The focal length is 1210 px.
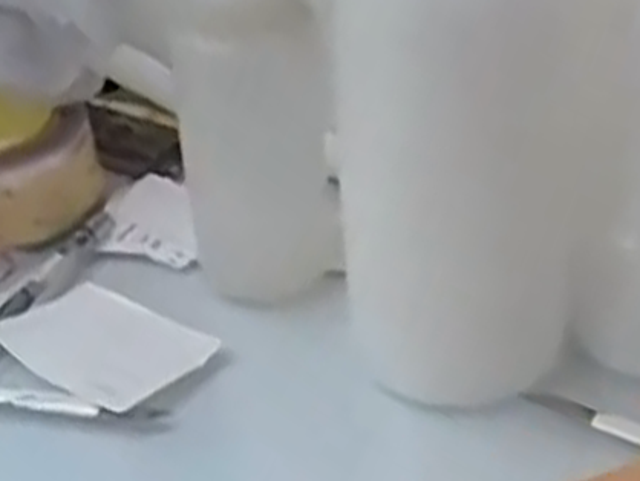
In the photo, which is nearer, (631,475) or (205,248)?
(631,475)

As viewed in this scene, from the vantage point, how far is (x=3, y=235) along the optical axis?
671 mm

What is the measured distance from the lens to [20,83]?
650mm

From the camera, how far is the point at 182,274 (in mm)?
636

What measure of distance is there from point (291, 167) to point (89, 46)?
137mm

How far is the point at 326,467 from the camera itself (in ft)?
2.026

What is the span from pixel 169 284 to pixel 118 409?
0.109 metres

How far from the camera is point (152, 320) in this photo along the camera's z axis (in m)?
0.602

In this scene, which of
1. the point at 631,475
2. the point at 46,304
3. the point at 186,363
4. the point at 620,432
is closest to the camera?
the point at 631,475

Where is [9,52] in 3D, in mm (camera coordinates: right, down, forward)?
(-165, -100, 637)

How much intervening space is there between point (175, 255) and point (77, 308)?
6.7 centimetres

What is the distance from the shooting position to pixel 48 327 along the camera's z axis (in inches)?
23.51

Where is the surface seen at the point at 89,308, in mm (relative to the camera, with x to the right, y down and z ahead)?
(-118, 35, 613)

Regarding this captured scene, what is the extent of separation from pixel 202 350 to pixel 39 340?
8.6cm

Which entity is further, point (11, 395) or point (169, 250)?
point (169, 250)

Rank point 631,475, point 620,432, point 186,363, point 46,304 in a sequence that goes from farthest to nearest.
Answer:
1. point 46,304
2. point 186,363
3. point 620,432
4. point 631,475

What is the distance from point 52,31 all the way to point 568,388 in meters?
0.315

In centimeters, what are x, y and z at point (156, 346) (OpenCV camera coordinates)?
(-7.9, 5.1, 57.8)

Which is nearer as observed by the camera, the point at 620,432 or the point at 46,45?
the point at 620,432

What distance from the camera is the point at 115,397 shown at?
1.794 feet

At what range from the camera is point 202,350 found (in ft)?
1.854

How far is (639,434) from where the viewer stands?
19.69 inches

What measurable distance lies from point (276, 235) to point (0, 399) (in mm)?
162
